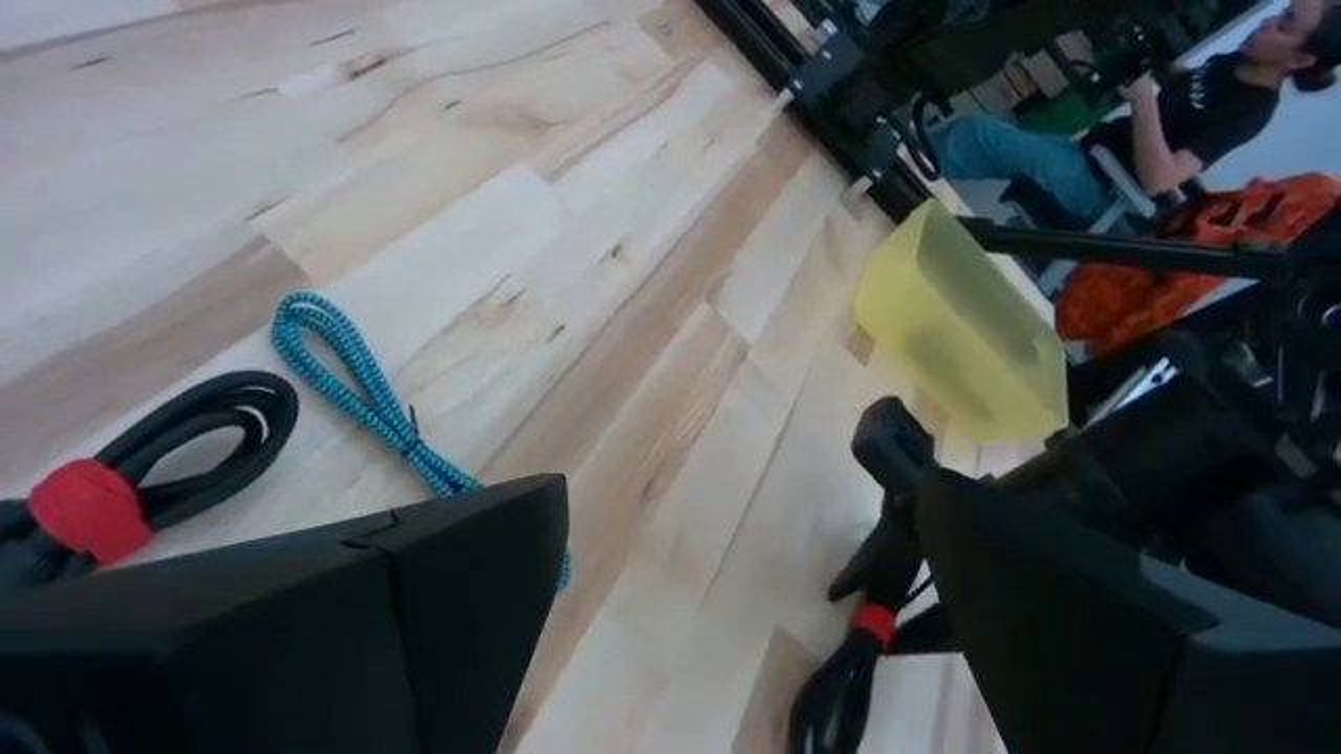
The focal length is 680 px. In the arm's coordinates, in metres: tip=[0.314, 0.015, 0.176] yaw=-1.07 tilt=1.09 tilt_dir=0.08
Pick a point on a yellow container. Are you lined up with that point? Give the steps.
Yellow container: at (948, 317)
Where the gripper would land if it went straight down: (376, 681)
Offset right in the image ~ 0.323 m
Offset up in the image ~ 0.274 m
Image right, in the arm's axes = (cos(yaw), sin(yaw)) = (cos(-1.07), sin(-1.07)) = (0.480, -0.877)
Image up, in the arm's axes = (-sin(yaw), cos(yaw)) = (0.877, 0.480)
Move = offset right * image right + offset up * image up = 0.323 * (0.480, -0.877) + 0.274 * (0.877, 0.480) = (0.395, -0.152) m
New position = tip + move = (0.314, 0.015) + (0.395, -0.152) = (0.709, -0.137) m
Length of the move = sqrt(0.395**2 + (-0.152)**2) = 0.423 m
Lined up (within 0.02 m)? 0.423 >= 0.02, so no
